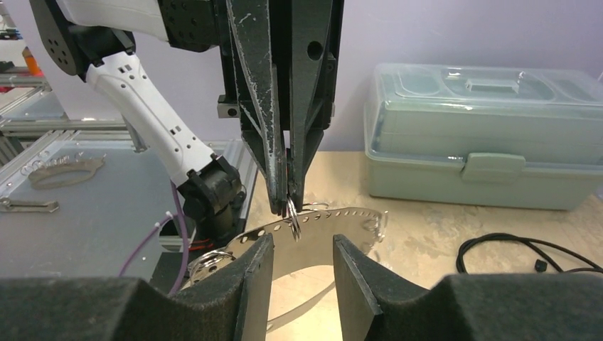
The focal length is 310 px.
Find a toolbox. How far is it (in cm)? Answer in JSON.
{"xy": [484, 134], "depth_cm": 50.6}
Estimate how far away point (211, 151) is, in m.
0.476
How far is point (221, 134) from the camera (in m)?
0.789
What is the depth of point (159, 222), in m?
0.573
